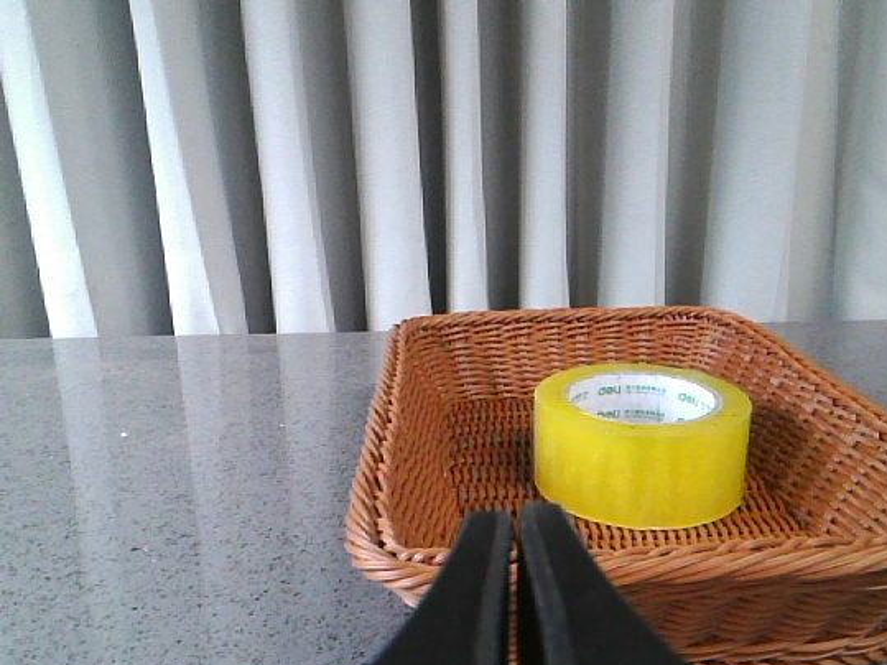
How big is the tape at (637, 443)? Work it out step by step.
Real size ~ 10.5 cm
Edges: (534, 446), (746, 446)
Size in the image = 746 - 534 = 212 px
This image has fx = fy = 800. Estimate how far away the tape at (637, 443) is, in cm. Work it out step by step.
Distance from the camera = focal length * real size / size in the image = 800 * 10.5 / 212 = 39.6 cm
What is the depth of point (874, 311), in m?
0.794
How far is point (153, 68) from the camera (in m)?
0.668
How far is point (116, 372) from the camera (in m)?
0.647
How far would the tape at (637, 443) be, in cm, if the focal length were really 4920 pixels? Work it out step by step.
Distance from the camera = focal length * real size / size in the image = 4920 * 10.5 / 212 = 243.7 cm
